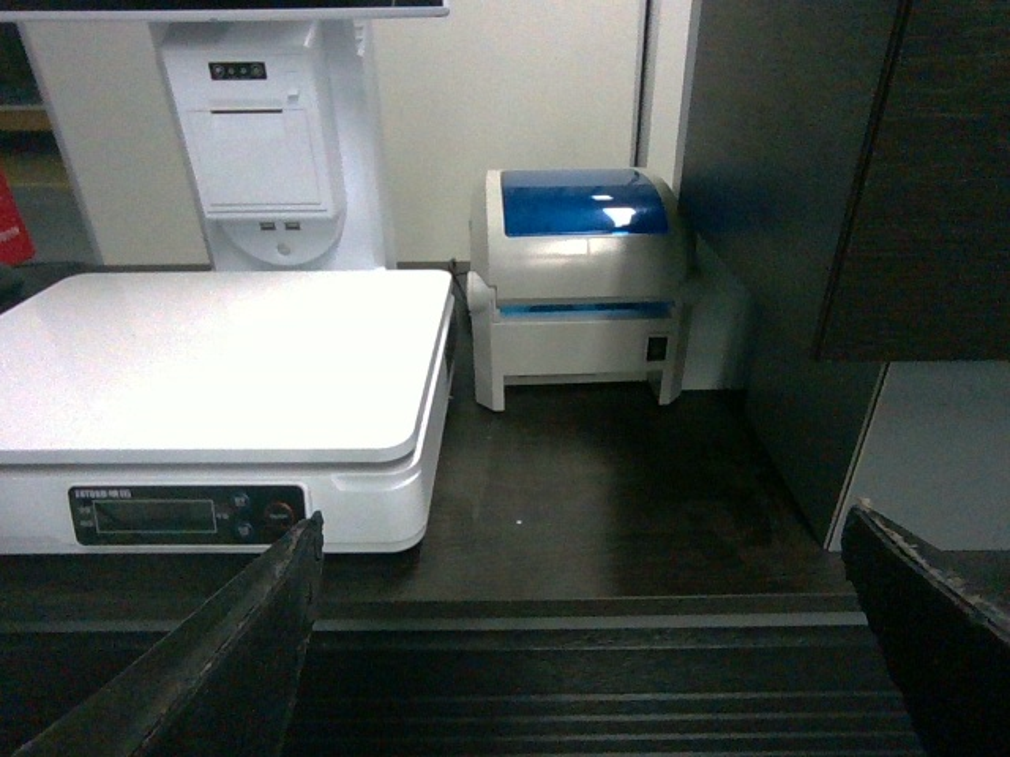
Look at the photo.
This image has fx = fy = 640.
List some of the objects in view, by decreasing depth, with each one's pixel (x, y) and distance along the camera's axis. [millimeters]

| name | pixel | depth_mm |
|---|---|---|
| white wall-mounted device | [276, 134] | 554 |
| white label printer | [573, 276] | 480 |
| dark wood cabinet | [849, 161] | 237 |

